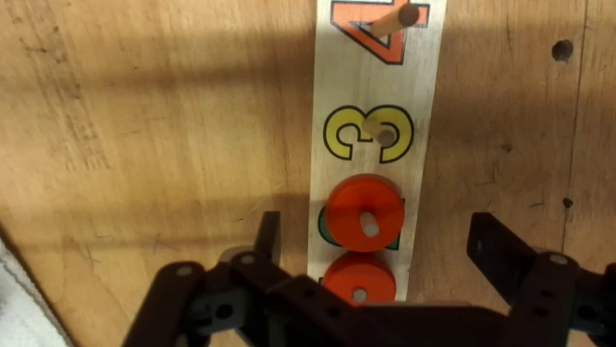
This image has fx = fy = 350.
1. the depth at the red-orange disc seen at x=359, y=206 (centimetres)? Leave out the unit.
16.9
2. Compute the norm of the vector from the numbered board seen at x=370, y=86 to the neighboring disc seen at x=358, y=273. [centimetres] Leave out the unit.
9.1
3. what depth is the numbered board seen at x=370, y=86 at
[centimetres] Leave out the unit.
16.6
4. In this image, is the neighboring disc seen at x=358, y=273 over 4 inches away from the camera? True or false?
true
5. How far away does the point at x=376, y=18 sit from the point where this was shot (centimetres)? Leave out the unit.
15.6
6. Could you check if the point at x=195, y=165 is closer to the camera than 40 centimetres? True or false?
true
